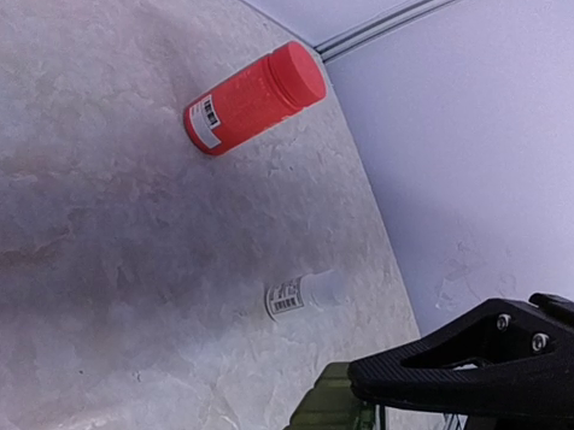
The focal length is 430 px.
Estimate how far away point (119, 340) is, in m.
0.219
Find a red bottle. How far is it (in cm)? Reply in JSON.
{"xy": [283, 82], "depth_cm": 28.2}
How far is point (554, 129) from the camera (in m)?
0.623
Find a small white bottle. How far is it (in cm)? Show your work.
Location: (302, 293)
Edges: (266, 305), (345, 283)
Size in pixels = √((345 - 266)² + (305 - 283)²) = 82 px
Physical size ≈ 6.7 cm
Distance from the camera = focal length × physical size / size in pixels = 430 × 6.7 / 82 = 35.1 cm
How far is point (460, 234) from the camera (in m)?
0.724
